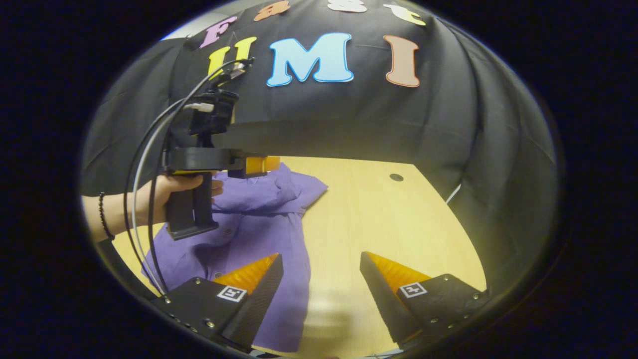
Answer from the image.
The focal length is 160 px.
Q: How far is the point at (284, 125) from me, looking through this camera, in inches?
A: 24.0
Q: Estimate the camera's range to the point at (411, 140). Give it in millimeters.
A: 575
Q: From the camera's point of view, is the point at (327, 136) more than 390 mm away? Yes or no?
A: Yes
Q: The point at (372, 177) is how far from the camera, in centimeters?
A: 52.8
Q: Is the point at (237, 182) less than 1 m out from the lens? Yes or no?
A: Yes
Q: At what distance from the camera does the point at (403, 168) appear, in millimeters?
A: 595
